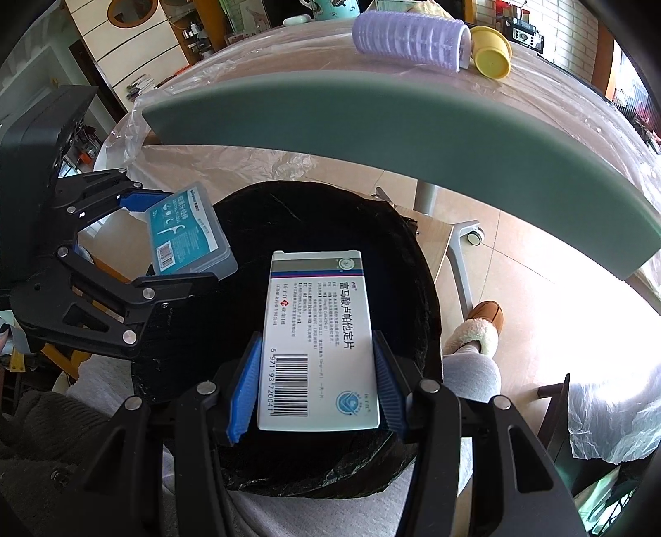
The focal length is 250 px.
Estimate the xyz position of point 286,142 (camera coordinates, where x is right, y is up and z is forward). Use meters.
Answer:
(-0.014, 0.060, 0.102)

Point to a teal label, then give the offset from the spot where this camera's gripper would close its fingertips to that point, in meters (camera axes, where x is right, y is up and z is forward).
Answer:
(186, 231), offset (-0.089, 0.068, 0.022)

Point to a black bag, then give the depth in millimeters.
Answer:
(330, 223), 195 millimeters

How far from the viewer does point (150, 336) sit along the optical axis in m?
0.188

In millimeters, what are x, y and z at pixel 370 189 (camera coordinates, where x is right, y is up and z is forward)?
(226, 379, 1031)

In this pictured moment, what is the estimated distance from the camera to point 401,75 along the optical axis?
0.329ft

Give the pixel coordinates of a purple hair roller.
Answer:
[408,35]

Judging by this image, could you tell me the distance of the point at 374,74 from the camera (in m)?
0.062

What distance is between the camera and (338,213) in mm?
191

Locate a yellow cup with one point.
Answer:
(491, 51)

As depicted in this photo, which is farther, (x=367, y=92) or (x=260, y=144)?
(x=260, y=144)

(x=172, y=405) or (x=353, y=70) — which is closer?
(x=172, y=405)

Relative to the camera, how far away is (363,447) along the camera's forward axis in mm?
113

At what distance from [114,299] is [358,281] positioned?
12.8 cm

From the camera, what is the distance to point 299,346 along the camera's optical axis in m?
0.109

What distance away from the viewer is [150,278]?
118mm

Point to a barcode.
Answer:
[291,386]

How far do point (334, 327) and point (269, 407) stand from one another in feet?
0.150

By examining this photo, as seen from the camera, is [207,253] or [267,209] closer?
[207,253]

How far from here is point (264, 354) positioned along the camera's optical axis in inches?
4.21

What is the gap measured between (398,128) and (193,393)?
11.0 centimetres

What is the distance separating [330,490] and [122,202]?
24.1 cm
